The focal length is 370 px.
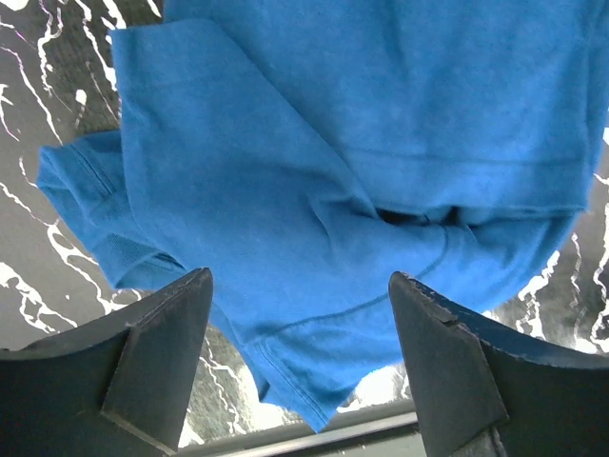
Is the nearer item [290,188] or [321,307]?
[290,188]

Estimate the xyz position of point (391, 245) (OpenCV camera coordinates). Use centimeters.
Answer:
(4.3, 0.7, 18.5)

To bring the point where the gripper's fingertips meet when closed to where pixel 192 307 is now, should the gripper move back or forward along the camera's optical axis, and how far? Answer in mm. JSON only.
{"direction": "back", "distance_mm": 25}

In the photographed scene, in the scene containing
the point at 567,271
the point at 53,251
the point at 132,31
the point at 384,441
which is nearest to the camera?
the point at 132,31

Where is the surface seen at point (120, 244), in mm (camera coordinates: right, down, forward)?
(-102, 7, 202)

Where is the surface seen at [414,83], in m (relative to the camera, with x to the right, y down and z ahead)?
(0.051, -0.069, 0.172)

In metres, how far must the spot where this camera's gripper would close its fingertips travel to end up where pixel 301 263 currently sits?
0.035

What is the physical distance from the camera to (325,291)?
0.197m

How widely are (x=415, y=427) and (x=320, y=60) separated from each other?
0.291 metres

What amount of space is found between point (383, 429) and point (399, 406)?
28 mm

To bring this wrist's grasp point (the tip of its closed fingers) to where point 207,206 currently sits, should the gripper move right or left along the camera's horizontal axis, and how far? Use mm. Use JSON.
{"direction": "left", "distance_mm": 44}

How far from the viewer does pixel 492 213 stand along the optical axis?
203 millimetres

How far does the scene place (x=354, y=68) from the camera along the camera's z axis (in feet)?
0.540

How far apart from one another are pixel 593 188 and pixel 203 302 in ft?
0.830

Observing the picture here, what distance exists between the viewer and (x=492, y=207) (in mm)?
200

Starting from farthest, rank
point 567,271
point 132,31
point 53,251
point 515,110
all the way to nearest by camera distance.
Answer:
point 567,271 > point 53,251 > point 515,110 > point 132,31

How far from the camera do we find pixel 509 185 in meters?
0.196

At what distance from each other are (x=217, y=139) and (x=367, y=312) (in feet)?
0.411

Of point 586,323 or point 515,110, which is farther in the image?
point 586,323

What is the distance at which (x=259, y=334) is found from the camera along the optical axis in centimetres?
23.6

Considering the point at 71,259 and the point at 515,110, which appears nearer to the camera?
the point at 515,110

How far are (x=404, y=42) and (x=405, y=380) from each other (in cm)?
23.5

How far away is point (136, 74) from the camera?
161mm

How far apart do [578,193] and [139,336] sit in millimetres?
218

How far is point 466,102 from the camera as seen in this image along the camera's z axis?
180 millimetres

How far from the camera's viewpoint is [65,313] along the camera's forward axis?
0.236m

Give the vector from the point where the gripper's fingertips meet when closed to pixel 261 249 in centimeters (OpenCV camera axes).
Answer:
(-2.0, -1.1, 3.1)
